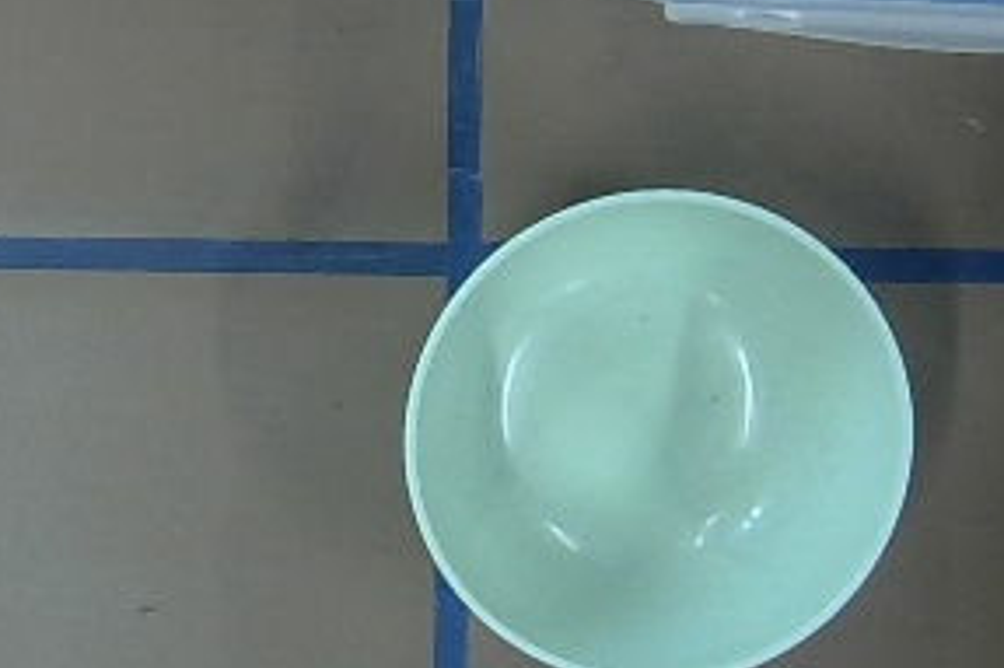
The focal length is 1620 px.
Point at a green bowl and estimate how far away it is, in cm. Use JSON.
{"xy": [659, 403], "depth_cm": 47.6}
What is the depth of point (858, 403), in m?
0.438
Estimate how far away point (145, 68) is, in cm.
47.6
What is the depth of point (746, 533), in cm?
46.5
